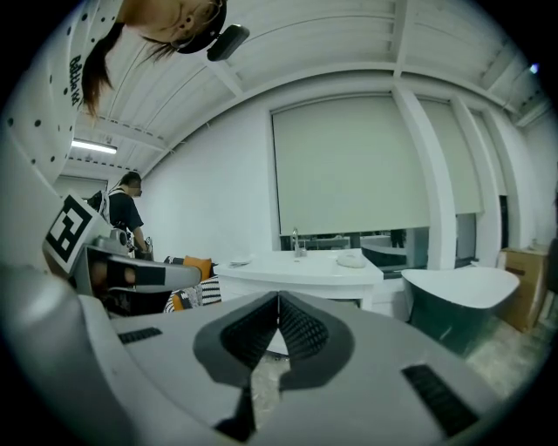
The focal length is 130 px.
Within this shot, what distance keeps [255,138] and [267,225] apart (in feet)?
3.214

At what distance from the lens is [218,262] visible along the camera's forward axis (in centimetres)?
147.5

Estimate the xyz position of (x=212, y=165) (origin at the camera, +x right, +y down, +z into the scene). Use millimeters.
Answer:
(-885, -768, 1508)

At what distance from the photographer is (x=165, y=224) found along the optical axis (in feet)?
6.419

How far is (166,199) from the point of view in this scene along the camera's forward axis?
193.4 centimetres

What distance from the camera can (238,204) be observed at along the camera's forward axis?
4.458ft

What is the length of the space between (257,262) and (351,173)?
1.203m

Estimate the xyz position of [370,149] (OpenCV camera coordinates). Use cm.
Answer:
(89.9, -75.0, 105.9)

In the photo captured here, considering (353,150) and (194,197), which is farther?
(194,197)

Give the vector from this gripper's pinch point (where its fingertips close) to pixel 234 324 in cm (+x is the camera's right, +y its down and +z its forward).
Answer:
(-1.8, 0.1, -4.9)

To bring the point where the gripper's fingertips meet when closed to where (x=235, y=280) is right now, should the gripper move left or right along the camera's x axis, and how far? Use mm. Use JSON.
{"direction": "left", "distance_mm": 287}

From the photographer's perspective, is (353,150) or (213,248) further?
(213,248)

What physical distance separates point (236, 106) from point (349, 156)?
5.326 feet

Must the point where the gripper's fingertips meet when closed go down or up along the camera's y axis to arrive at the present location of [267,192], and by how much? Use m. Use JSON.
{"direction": "up", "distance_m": 0.355}

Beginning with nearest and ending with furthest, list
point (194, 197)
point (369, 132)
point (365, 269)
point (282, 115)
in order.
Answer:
point (365, 269), point (369, 132), point (282, 115), point (194, 197)

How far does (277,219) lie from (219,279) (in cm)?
81.3

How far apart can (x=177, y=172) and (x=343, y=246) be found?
2893 mm

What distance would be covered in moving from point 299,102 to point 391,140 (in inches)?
45.49

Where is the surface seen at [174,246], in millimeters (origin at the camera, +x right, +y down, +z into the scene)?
(-1773, 386, 1838)

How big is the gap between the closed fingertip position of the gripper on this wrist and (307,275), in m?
0.568

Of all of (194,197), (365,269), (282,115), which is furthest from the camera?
(194,197)

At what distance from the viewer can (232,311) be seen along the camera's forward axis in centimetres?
7.1

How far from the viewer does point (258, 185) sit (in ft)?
4.191

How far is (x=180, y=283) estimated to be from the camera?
116mm

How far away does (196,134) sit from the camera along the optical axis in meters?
1.673

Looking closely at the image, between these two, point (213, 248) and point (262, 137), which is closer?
point (262, 137)

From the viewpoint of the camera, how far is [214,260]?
1.500 metres
